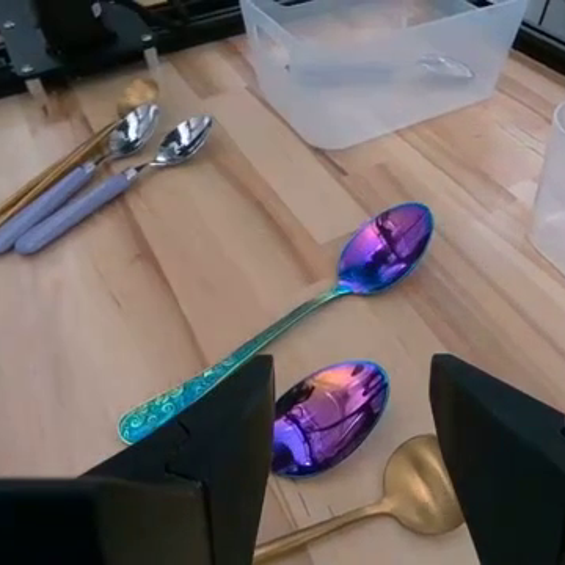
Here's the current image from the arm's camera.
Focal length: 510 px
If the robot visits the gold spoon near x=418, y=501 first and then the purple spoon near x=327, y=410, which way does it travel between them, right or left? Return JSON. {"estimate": "left"}
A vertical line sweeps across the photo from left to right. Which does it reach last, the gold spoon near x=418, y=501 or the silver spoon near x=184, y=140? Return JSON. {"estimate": "the gold spoon"}
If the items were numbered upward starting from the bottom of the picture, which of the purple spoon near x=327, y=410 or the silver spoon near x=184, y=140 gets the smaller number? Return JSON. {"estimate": "the purple spoon"}
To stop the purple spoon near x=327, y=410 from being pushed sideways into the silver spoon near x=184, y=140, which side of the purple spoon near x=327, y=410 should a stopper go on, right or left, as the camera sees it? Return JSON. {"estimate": "left"}
